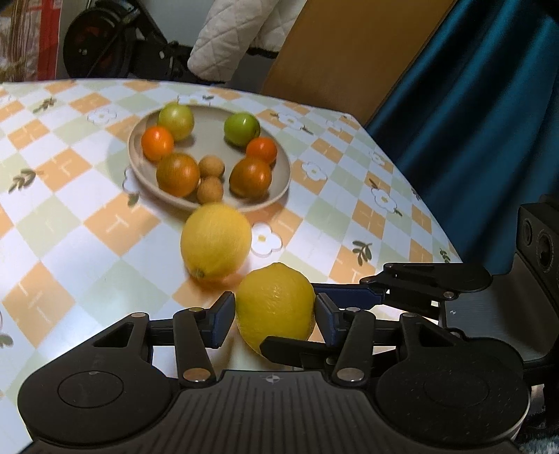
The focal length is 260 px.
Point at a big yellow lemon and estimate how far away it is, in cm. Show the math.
Location: (216, 237)
Endpoints: (215, 203), (215, 279)
Span in the image = 279 - 203 = 76 px
Physical span ~ 6.1 cm
Depth = focal length * physical span / span in the image = 260 * 6.1 / 76 = 20.9 cm
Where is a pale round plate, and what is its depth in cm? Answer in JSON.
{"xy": [206, 139], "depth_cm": 32.2}
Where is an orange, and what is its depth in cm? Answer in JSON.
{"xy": [177, 174], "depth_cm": 22.5}
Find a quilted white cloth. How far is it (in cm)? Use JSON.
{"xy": [236, 26], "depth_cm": 58.1}
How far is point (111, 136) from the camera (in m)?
0.27
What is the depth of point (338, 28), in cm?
48.2
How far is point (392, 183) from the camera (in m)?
0.48
